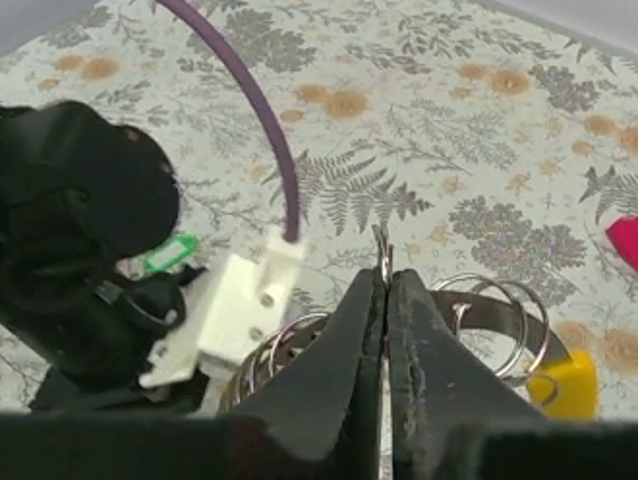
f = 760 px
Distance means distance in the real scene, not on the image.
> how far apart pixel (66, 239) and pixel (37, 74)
Approximately 0.596 metres.
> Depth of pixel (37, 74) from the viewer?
Estimated at 0.840 metres.
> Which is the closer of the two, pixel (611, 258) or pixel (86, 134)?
Going with pixel (86, 134).
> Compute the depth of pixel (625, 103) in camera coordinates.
It's roughly 0.728 metres from the lens.
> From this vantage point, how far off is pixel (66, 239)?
About 0.309 metres from the camera.
